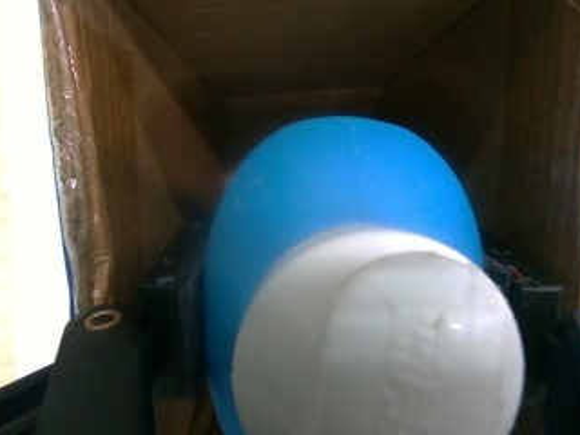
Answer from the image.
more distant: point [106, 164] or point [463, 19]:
Point [463, 19].
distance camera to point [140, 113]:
0.082 m.
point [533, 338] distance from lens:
0.070 m.
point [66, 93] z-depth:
0.068 m.
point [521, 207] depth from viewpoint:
0.078 m.
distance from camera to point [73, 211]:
0.072 m.
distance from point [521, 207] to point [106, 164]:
0.080 m.
